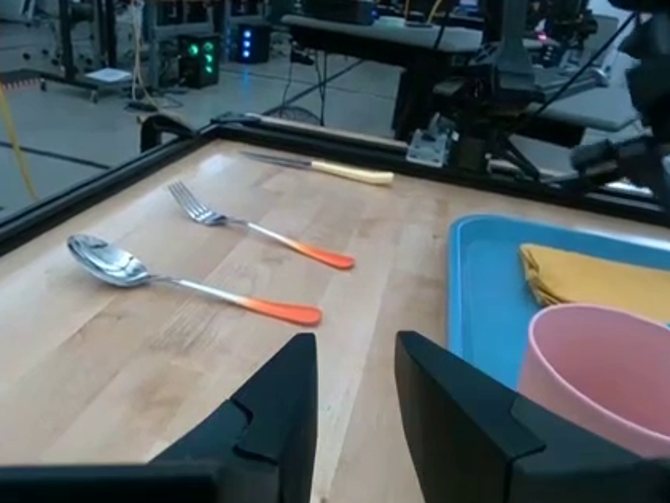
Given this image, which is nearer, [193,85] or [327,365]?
[327,365]

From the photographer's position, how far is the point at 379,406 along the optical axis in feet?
1.033

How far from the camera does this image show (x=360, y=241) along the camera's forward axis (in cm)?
51.6

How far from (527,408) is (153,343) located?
303 mm

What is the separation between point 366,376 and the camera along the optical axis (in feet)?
1.108

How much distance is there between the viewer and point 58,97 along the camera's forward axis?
11.994ft

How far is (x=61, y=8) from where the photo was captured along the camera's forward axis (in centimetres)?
365.5

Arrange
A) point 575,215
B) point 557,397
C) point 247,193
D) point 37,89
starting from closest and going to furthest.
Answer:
point 557,397 < point 247,193 < point 575,215 < point 37,89

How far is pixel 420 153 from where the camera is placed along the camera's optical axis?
75.5cm

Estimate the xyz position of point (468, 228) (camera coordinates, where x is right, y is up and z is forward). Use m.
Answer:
(0.135, 0.023, 0.533)

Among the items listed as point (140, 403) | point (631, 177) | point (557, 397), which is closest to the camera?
point (557, 397)

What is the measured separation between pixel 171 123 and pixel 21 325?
0.448 metres

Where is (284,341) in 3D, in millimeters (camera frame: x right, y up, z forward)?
(-36, -63, 357)

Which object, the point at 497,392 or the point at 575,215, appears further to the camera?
the point at 575,215

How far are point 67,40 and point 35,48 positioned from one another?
60.1 centimetres

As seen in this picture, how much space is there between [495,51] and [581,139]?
0.479 m

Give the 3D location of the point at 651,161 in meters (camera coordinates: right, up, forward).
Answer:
(0.264, 0.075, 0.445)

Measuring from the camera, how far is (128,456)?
0.255 meters

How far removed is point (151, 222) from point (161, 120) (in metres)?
0.285

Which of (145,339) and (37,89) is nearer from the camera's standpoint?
(145,339)

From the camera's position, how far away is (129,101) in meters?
3.713

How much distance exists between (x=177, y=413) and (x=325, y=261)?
0.709 feet

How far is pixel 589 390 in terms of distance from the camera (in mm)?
233
